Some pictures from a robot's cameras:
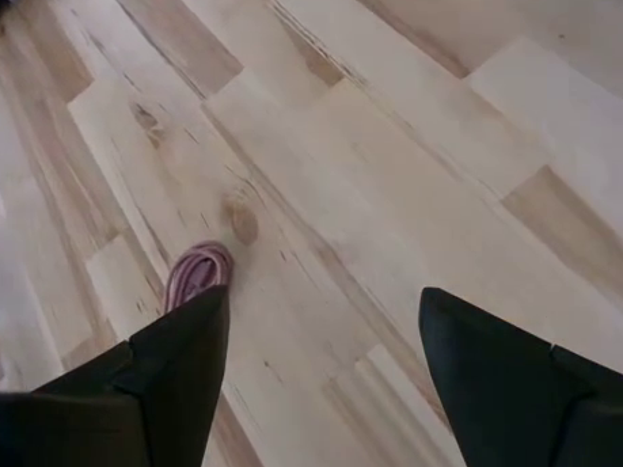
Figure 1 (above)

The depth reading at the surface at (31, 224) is 13.1 in.
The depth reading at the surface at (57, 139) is 14.0 in.
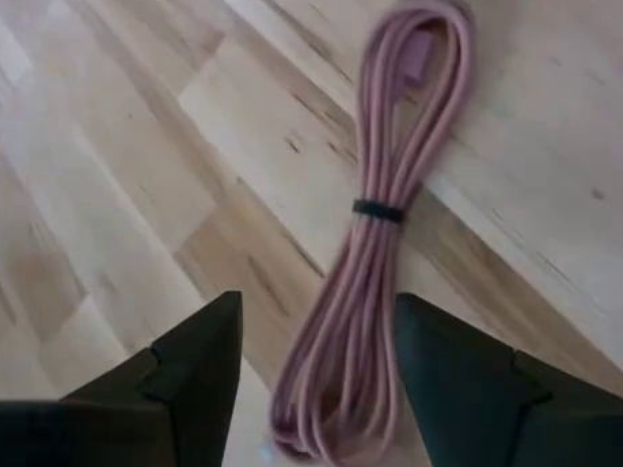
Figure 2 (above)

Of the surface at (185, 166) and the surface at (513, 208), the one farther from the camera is the surface at (185, 166).
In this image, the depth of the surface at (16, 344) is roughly 8.2 in.
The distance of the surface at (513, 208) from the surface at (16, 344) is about 9.0 in.
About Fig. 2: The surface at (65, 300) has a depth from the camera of 7.8 in.
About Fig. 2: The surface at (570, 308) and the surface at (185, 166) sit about 5.7 in from each other.
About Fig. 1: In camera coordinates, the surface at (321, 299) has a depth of 9.8 in.
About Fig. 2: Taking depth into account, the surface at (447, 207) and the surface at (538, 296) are 1.5 in apart.
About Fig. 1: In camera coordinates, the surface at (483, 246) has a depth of 9.2 in.
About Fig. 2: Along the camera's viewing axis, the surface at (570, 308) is 5.0 in out.
